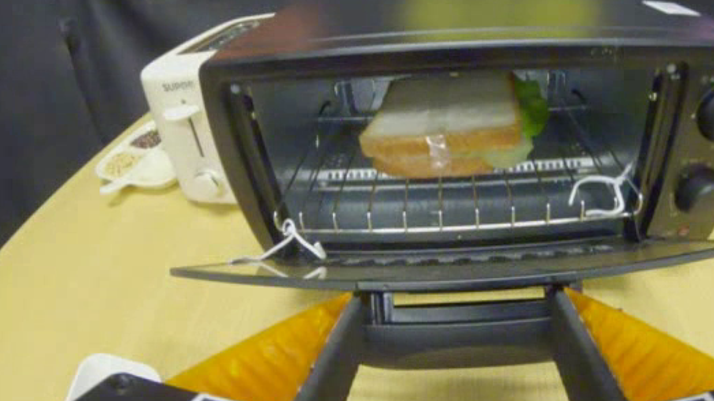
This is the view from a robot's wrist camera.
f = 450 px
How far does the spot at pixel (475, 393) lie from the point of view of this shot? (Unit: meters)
0.226 metres
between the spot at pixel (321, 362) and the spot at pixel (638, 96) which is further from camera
the spot at pixel (638, 96)
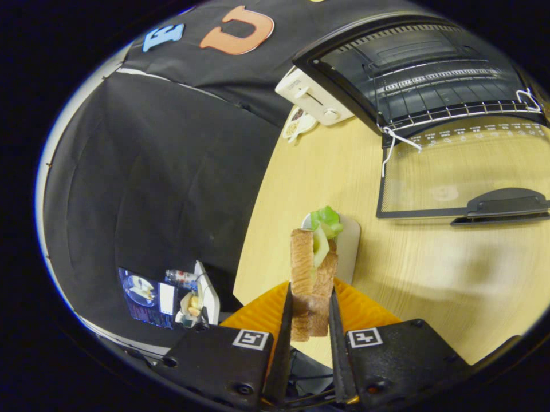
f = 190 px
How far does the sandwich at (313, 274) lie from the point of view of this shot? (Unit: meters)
0.114 metres
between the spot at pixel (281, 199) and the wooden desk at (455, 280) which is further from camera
the spot at pixel (281, 199)
